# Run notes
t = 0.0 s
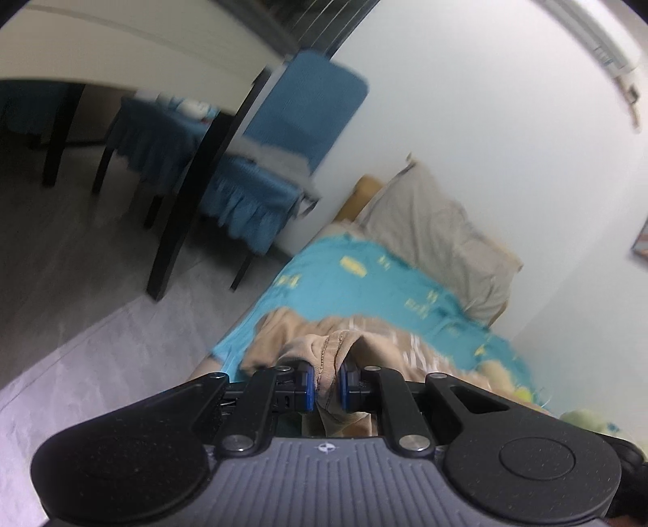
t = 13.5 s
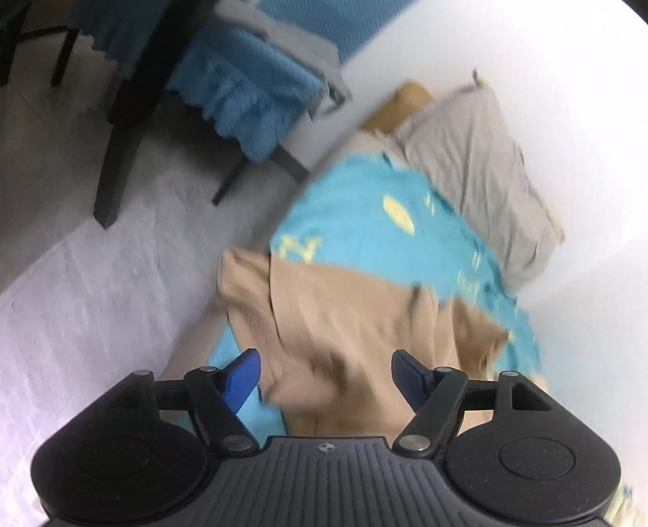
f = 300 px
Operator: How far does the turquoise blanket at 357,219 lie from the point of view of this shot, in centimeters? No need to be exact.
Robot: Roughly 36 cm
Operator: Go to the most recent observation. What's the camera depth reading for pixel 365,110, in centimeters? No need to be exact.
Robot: Roughly 87 cm
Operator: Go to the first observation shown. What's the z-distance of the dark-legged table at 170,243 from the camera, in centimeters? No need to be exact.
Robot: Roughly 73 cm
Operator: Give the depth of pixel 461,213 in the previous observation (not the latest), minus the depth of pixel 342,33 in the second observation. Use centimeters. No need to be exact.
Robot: 40 cm
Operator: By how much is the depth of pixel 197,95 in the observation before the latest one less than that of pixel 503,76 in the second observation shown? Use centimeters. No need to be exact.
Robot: 27 cm
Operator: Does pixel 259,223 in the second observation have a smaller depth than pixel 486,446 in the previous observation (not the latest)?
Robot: No
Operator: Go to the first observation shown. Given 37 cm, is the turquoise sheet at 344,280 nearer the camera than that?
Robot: No
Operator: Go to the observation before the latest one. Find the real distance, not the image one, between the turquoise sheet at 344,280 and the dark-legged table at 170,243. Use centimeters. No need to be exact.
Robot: Roughly 47 cm
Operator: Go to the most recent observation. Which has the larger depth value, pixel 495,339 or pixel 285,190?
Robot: Pixel 285,190
